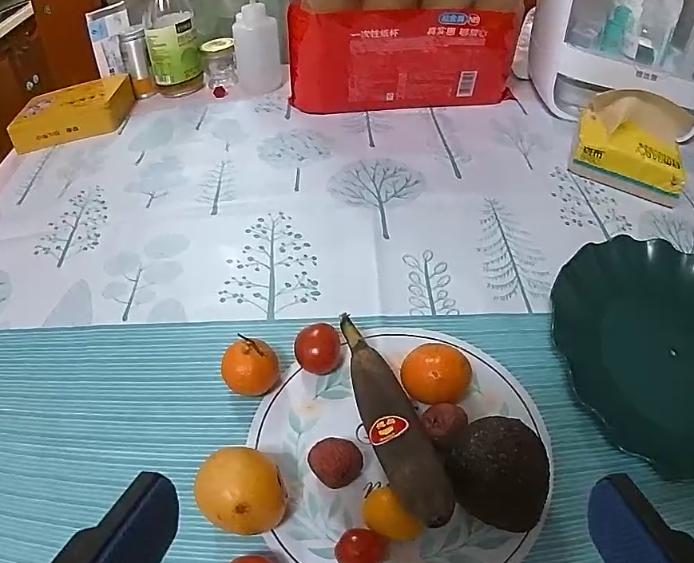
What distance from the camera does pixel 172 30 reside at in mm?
579

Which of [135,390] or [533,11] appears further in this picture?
[533,11]

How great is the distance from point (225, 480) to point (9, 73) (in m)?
1.906

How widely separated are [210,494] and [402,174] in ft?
1.214

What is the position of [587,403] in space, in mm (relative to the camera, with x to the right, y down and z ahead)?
(159, 78, 291)

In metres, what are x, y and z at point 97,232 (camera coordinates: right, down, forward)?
(-0.257, -0.056, 0.460)

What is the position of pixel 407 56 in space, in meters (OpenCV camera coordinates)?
(0.067, -0.269, 0.536)

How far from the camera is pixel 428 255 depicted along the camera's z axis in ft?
1.386

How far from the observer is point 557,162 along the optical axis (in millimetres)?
526

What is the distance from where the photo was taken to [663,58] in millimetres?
502

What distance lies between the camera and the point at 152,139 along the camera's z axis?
1.894 feet

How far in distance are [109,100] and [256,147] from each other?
9.42 inches

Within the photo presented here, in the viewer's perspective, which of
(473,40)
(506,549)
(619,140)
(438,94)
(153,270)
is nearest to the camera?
(506,549)

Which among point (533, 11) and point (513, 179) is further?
point (533, 11)

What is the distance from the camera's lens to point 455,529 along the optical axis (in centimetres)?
26.5

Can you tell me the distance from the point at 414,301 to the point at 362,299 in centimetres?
4.2

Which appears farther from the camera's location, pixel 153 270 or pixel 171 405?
pixel 153 270

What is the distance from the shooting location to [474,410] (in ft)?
1.052

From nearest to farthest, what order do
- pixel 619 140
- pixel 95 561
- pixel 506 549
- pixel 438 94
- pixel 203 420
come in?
pixel 95 561 < pixel 506 549 < pixel 203 420 < pixel 619 140 < pixel 438 94

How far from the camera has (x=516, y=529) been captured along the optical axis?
9.62 inches

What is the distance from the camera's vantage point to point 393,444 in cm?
26.3

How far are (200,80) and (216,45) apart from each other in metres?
0.058

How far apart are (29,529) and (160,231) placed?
294 mm
